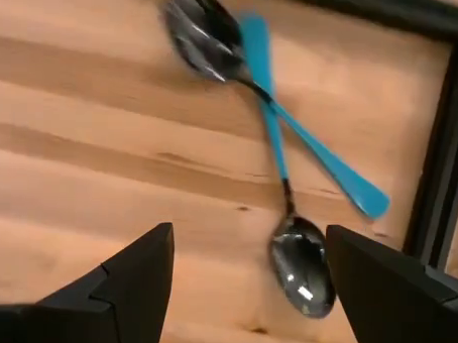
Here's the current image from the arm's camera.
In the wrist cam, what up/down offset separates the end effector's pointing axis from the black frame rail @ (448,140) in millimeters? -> Measured in the wrist cam image, the black frame rail @ (448,140)'s vertical distance from the end effector's aim line is 2 mm up.
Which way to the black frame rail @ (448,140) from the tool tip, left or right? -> To line up with the black frame rail @ (448,140), the gripper must shift right.
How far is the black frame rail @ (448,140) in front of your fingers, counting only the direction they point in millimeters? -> The gripper's remaining advance to be level with the black frame rail @ (448,140) is 127 mm.
